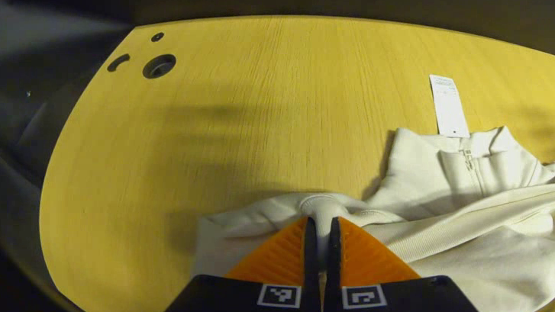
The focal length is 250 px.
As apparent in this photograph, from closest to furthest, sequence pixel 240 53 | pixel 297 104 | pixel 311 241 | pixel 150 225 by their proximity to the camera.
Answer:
1. pixel 311 241
2. pixel 150 225
3. pixel 297 104
4. pixel 240 53

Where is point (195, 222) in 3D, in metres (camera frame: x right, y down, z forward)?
(-0.078, 0.072, 0.212)

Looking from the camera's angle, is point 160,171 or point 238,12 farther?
point 238,12

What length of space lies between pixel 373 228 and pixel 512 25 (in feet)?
1.613

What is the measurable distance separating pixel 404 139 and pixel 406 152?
0.59 inches

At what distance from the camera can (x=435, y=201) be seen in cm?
18.6

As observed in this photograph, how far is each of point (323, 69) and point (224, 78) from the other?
4.98 inches

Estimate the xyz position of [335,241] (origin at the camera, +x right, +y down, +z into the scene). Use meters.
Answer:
(0.026, 0.049, 0.113)

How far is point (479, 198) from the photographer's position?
0.176 meters

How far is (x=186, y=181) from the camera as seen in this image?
0.762ft

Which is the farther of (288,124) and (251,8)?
(251,8)

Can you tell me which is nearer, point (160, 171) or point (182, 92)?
point (160, 171)

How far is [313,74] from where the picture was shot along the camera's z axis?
0.278 meters

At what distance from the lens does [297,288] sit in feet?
0.240

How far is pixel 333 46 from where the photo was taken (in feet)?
0.984

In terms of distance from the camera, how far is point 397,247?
146 mm

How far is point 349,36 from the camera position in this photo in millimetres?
308

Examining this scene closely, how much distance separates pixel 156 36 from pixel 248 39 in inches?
7.57

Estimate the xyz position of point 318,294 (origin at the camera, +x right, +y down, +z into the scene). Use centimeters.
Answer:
(1.1, 5.8, 7.4)

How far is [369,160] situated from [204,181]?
6.29 inches

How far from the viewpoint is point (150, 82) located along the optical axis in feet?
0.987

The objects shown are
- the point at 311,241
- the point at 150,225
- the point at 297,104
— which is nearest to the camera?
the point at 311,241

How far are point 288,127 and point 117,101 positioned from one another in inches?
10.15
